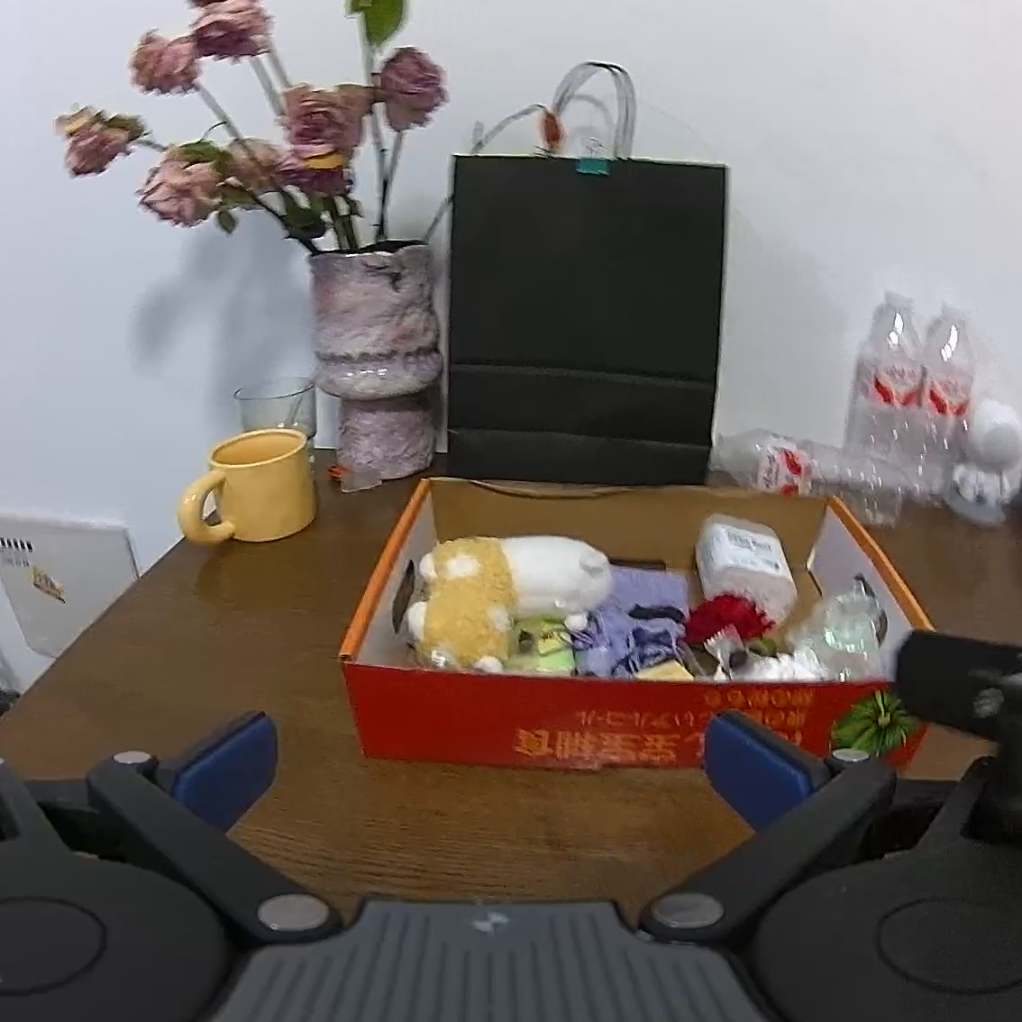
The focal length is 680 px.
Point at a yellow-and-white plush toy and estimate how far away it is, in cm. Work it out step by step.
Position in the image: (485, 583)
Endpoints: (413, 604), (598, 604)
Size in pixels = 598 − 413 = 185 px
Real size ≈ 11.6 cm
Distance from the camera = focal length × real size / size in pixels = 680 × 11.6 / 185 = 42.6 cm
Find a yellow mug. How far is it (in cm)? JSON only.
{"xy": [260, 478], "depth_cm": 56.2}
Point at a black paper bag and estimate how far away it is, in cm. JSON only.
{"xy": [585, 310], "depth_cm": 57.9}
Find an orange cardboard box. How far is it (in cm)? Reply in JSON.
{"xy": [415, 713], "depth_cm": 33.9}
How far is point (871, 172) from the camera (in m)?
0.539
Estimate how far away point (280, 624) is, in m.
0.480
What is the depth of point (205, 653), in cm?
44.8
